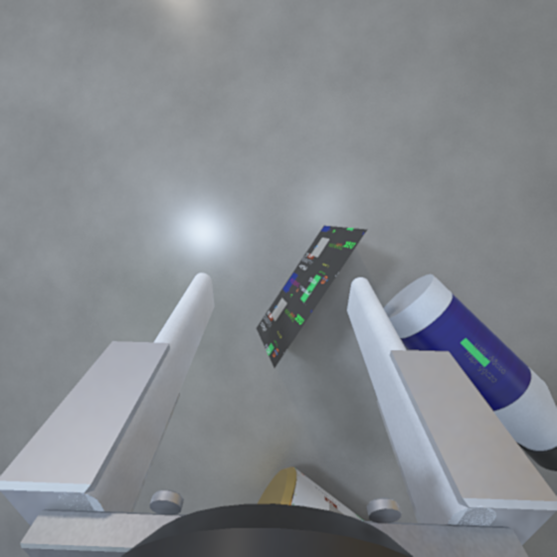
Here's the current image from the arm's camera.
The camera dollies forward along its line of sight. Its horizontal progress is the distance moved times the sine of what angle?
7°.
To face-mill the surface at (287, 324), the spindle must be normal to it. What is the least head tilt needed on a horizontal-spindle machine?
26°.
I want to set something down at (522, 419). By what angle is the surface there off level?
16°.
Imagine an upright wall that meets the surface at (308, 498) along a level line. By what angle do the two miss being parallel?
11°.
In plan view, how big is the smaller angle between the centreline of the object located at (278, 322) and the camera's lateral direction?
56°.
